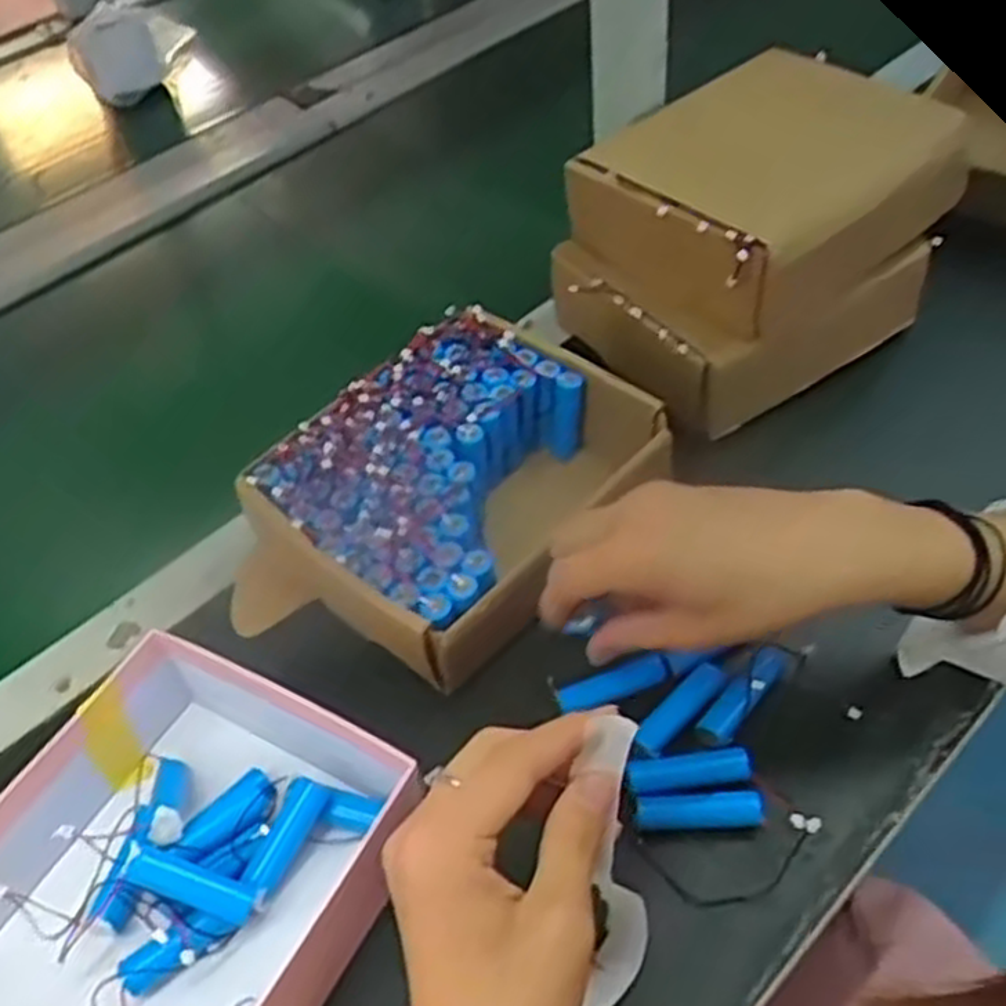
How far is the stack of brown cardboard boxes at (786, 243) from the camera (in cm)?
54.9
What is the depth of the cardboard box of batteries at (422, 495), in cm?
50.0
